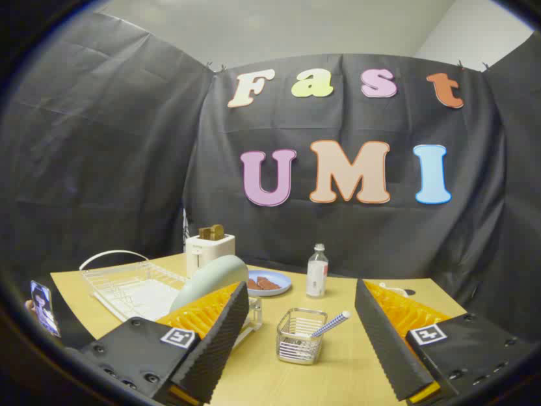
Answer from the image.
the blue dish distance to camera	67.1 centimetres
white toaster position in the image	column 209, row 248
